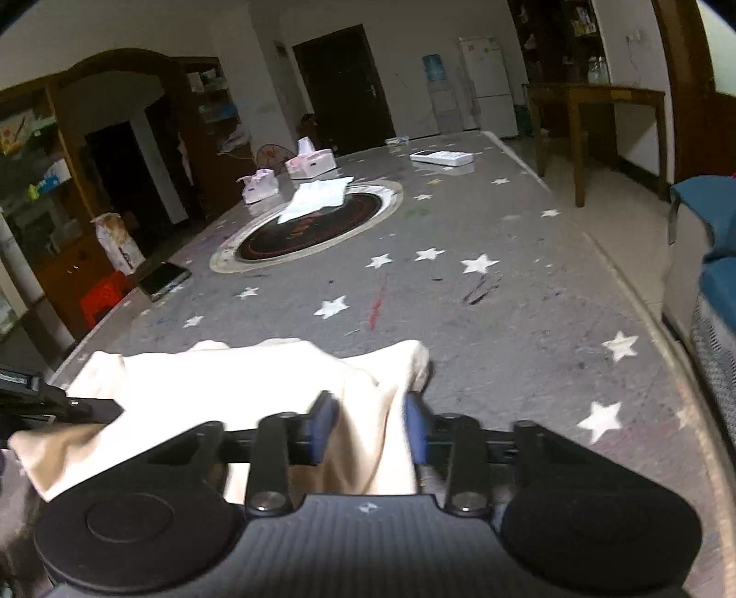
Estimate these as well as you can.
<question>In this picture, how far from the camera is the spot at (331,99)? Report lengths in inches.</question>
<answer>158.9 inches</answer>
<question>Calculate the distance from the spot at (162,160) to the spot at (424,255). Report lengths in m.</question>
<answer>5.120 meters</answer>
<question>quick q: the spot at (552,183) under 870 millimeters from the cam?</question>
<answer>no</answer>
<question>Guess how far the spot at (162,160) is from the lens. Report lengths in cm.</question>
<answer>383.5 centimeters</answer>
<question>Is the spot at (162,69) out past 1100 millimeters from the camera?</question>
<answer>yes</answer>
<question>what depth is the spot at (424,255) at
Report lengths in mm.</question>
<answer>297 millimeters</answer>
